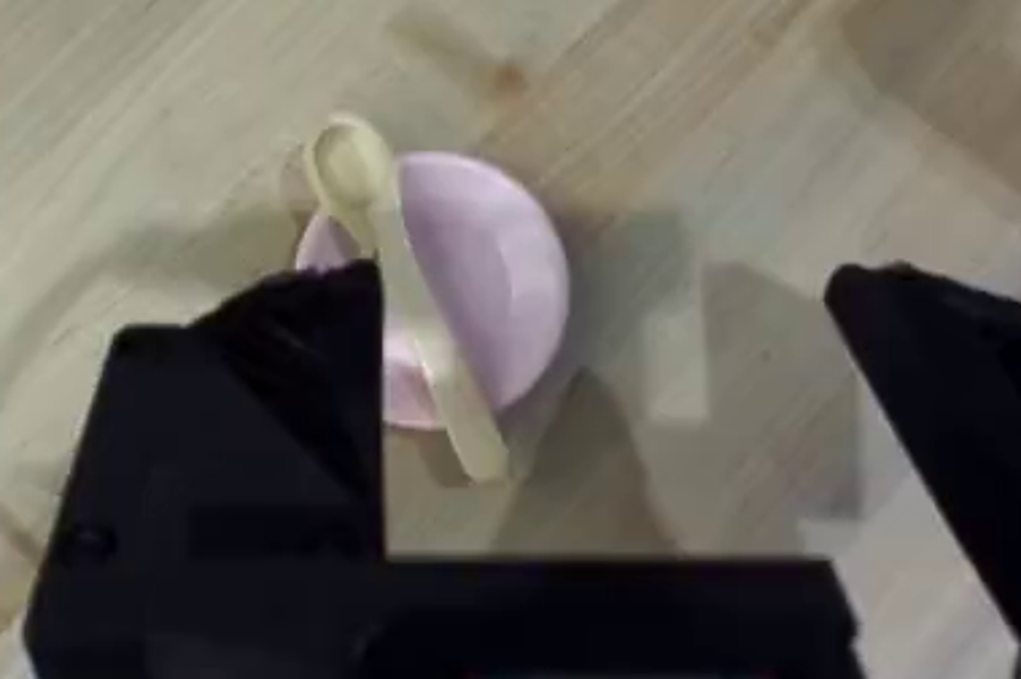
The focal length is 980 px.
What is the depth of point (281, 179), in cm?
29.7
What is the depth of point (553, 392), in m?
0.290
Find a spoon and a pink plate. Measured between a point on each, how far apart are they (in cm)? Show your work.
Spoon: at (348, 160), depth ≈ 28.3 cm
Pink plate: at (486, 243), depth ≈ 29.0 cm
Offset in the image plane ≈ 4.7 cm
Depth offset = 29.0 - 28.3 = 0.7 cm
Total distance = sqrt(offset in the image plane^2 + depth offset^2) = sqrt(4.7^2 + 0.7^2) = 4.8 cm
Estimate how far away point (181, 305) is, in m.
0.290
